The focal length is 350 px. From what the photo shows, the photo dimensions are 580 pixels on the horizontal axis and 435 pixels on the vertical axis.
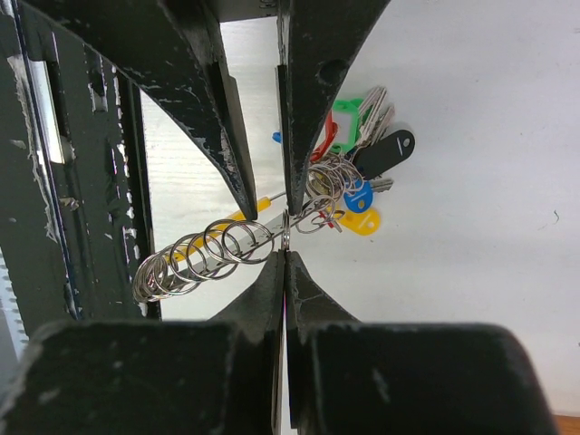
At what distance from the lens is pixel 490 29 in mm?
219

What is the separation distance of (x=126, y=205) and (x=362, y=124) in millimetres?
185

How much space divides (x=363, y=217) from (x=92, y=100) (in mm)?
210

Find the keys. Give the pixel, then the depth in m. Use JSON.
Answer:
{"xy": [370, 113], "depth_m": 0.237}

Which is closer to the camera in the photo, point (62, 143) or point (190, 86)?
point (190, 86)

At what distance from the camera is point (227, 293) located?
296mm

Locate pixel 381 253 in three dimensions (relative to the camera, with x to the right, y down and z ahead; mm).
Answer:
(72, 27, 277)

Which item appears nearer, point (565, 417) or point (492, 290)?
point (492, 290)

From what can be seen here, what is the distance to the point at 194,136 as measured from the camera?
0.104m

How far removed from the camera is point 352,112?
23.7cm

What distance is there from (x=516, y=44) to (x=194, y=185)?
0.771 feet

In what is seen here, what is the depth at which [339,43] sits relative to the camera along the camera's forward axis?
0.077 metres

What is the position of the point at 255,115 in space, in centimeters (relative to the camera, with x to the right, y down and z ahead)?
(-2.4, -7.1, 24.4)

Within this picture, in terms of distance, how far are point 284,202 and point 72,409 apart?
0.782 ft

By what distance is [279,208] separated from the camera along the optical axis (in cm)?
26.7

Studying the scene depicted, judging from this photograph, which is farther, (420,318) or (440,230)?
(420,318)

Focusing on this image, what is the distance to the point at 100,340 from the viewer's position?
33 mm

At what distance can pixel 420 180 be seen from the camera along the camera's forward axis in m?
0.256
